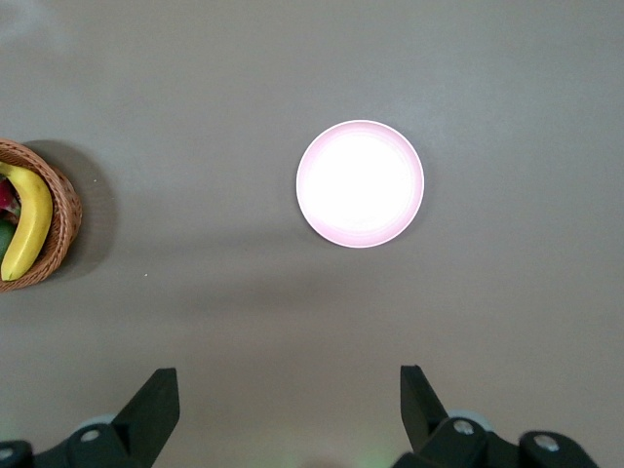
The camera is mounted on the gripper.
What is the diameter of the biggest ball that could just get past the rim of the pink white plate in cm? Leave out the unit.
17.8

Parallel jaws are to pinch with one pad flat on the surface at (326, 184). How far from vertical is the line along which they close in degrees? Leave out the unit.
2

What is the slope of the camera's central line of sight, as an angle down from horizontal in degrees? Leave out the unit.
79

